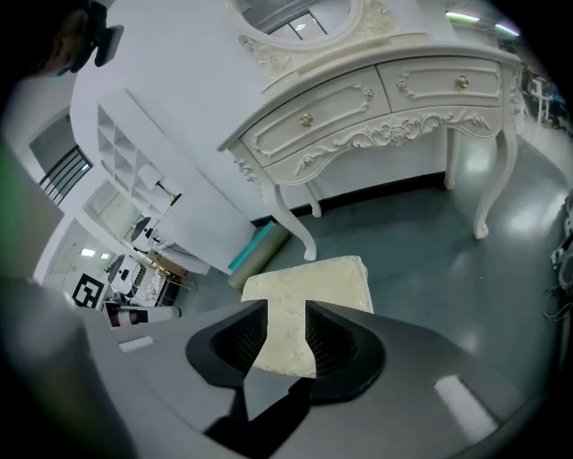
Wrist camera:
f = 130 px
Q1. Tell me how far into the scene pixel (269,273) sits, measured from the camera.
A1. 14.9 inches

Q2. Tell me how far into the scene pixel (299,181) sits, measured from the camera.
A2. 16.0 inches

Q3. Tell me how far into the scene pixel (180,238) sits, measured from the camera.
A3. 31.3 inches

